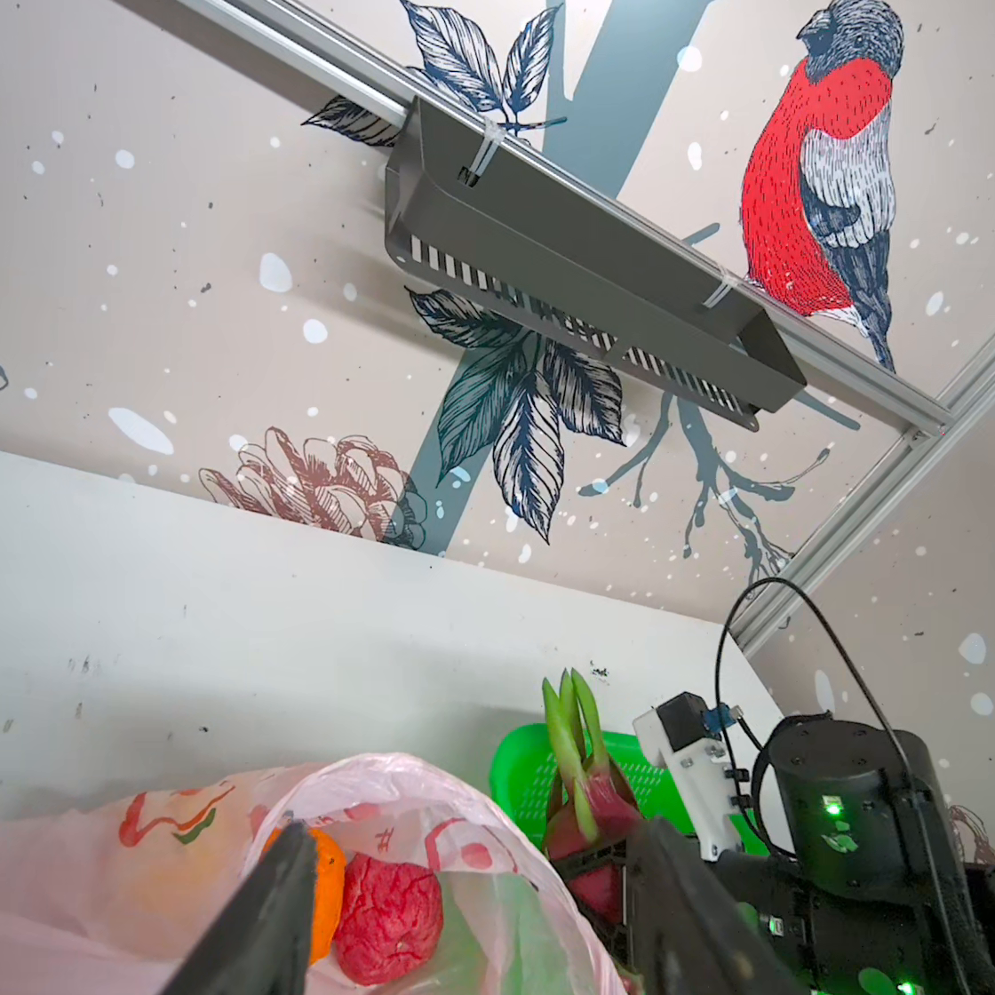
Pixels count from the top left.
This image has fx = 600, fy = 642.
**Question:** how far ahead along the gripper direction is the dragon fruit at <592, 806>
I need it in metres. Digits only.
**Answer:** 0.216

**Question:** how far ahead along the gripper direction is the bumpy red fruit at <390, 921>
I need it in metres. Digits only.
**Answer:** 0.153

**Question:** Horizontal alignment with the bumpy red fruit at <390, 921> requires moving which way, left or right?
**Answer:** left

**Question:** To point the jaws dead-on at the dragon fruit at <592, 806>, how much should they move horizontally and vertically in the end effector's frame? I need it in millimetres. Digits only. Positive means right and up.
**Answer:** [+82, -269]

